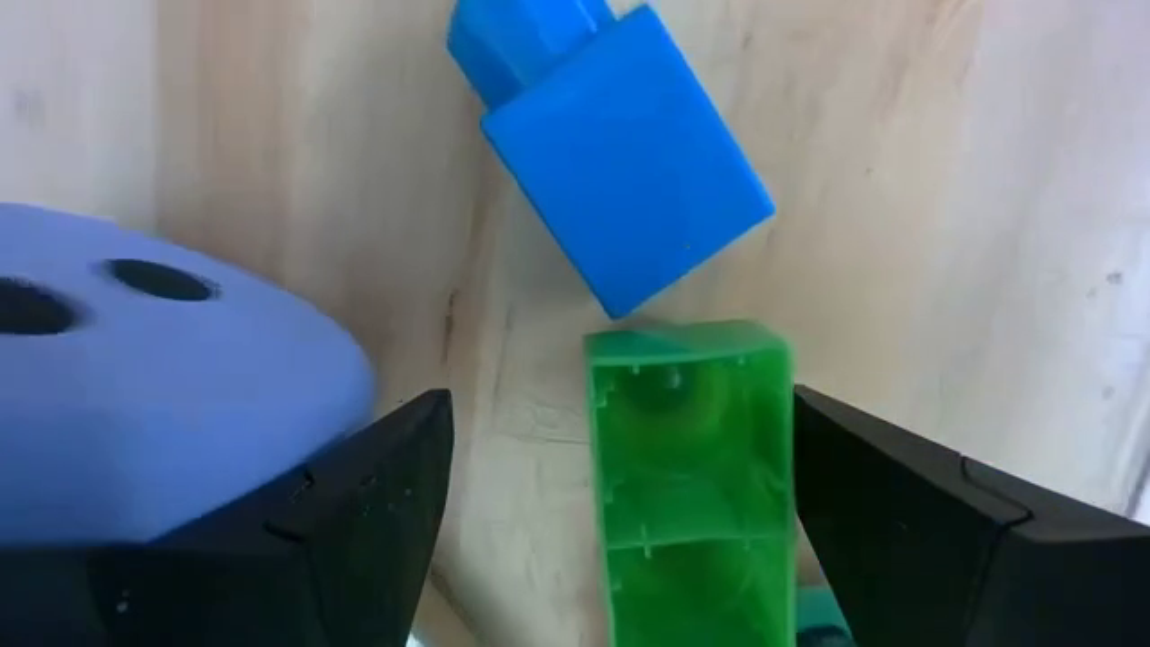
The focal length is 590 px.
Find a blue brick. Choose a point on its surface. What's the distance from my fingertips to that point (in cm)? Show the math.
Where the fingertips would meet: at (628, 422), depth ≈ 10.9 cm
Blue brick: at (611, 153), depth ≈ 8.9 cm
Ahead = object depth − fingertip depth = 8.9 − 10.9 = -2.0 cm
Right of the fingertips ≈ -0.4 cm
Down from the fingertips ≈ -4.4 cm
Total distance = √(ahead² + right² + down²) = √((-2.0)² + (-0.4)² + (-4.4)²) = 4.8 cm
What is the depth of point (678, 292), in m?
0.124
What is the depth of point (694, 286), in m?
0.124
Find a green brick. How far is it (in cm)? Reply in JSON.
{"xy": [692, 477], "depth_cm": 9.7}
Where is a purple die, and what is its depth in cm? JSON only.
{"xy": [146, 396], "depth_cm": 6.6}
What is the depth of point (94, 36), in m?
0.115
